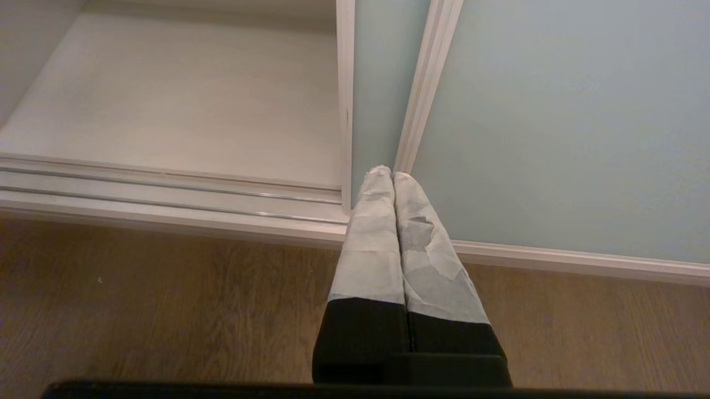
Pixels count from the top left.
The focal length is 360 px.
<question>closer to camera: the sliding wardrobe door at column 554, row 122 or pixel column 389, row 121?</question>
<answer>the sliding wardrobe door at column 554, row 122</answer>
